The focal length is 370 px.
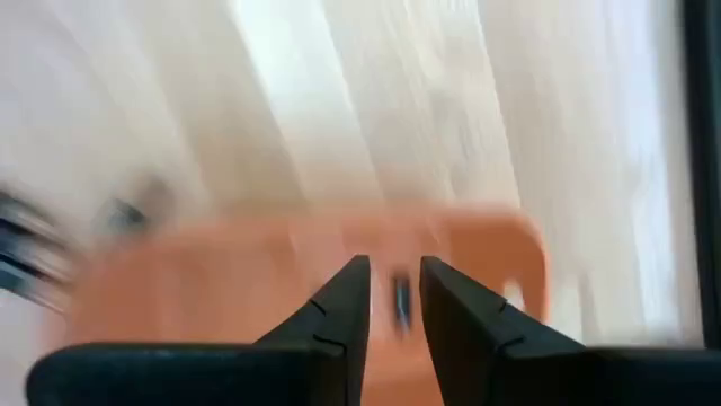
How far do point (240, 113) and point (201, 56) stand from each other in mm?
35

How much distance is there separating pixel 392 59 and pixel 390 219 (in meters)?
0.098

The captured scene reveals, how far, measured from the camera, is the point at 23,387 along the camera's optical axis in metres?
0.196

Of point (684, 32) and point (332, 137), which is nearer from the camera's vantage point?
point (332, 137)

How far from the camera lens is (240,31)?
19.5 centimetres

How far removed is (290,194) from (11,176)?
13.7cm

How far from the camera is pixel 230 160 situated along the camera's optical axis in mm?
204

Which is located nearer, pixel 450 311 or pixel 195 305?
pixel 450 311

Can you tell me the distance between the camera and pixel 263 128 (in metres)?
0.206

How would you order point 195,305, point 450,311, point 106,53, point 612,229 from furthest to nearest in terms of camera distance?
point 612,229 → point 195,305 → point 106,53 → point 450,311

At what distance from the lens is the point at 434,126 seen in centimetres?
23.1

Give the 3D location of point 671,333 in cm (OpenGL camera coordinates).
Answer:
(27.2, -11.4, -31.6)

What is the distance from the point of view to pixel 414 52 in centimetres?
22.0

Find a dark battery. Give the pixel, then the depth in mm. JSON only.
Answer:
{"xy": [401, 299], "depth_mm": 244}

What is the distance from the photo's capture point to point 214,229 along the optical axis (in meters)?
0.207

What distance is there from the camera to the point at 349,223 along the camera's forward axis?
0.744 ft

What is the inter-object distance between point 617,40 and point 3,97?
370 millimetres

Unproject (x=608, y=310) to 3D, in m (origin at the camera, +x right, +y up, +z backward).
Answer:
(0.201, -0.087, -0.294)
